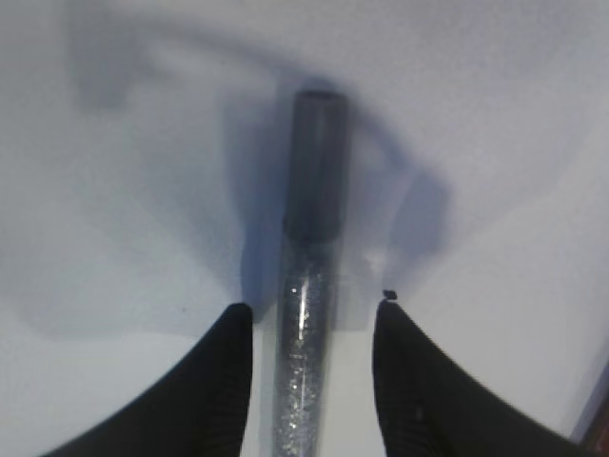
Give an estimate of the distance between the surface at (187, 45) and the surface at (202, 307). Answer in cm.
6.6 centimetres
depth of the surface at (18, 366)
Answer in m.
0.129 metres
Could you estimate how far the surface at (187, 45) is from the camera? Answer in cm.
9.9 centimetres
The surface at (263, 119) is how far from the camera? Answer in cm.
10.6 centimetres
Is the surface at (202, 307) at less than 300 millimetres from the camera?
Yes
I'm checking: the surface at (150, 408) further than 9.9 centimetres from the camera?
No
